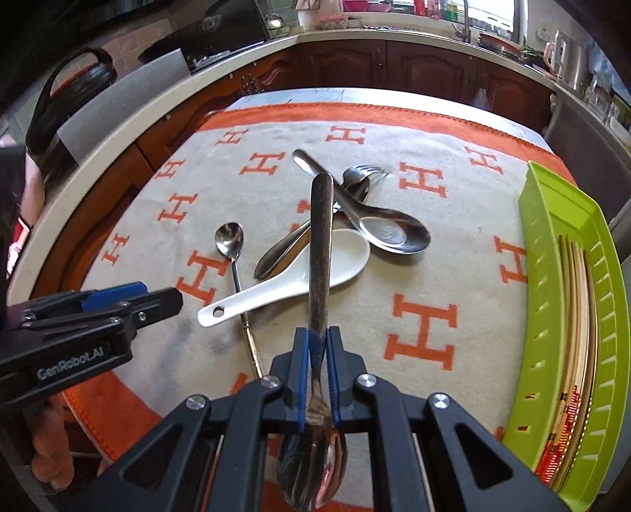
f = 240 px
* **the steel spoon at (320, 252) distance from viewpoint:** 114 mm
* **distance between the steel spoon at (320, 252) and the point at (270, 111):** 358 mm
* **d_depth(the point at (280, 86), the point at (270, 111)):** 337 mm
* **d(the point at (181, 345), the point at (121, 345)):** 92 mm
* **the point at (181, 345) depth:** 157 mm
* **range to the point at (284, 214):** 205 mm
